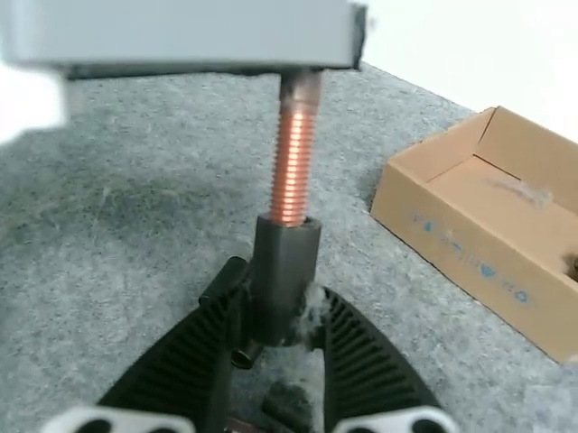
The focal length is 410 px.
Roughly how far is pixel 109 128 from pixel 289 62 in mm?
319

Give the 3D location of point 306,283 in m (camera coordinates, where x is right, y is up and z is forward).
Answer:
(0.002, -0.019, 0.117)

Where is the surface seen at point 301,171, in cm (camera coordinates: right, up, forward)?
(0.1, 1.2, 11.0)

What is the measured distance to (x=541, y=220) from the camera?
318 mm

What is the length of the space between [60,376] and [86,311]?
37mm

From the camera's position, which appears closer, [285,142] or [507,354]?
[285,142]

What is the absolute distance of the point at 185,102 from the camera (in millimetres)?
406

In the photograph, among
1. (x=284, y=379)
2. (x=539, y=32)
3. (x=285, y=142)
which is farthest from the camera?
(x=539, y=32)

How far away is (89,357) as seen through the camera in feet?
0.673

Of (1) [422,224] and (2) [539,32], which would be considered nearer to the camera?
(1) [422,224]

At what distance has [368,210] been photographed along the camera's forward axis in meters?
0.306

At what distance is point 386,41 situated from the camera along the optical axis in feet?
1.619

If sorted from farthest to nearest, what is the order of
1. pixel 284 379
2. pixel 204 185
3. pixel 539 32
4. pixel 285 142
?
pixel 539 32 → pixel 204 185 → pixel 284 379 → pixel 285 142

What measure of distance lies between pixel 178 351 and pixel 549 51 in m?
0.436

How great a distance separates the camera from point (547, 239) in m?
0.302

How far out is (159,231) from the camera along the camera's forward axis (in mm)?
272

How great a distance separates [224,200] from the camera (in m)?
0.301

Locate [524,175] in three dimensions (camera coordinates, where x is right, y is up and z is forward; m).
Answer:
(0.190, 0.035, 0.345)

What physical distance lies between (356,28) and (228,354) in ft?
0.272

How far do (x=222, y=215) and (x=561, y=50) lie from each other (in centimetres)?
34.6

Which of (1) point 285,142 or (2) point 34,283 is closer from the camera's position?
(1) point 285,142

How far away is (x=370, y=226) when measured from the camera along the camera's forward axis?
292mm

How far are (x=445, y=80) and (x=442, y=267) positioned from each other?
0.940ft
